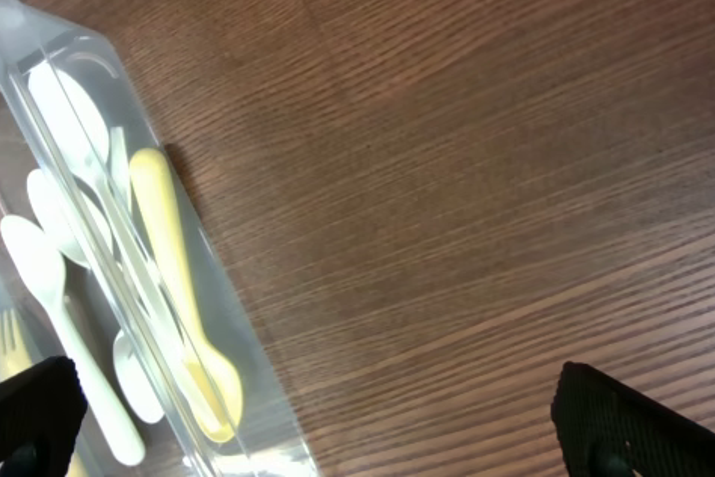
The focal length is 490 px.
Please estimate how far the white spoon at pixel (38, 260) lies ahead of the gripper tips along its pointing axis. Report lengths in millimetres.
157 millimetres
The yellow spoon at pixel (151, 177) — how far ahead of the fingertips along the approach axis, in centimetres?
15.8 centimetres
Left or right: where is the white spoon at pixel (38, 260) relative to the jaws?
left
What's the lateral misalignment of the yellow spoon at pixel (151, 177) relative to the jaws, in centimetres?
left 8.5 centimetres
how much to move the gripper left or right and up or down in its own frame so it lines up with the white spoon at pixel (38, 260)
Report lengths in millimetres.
left 154 millimetres, down 68 millimetres
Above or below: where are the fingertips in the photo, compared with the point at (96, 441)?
above
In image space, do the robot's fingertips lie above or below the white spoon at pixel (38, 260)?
below
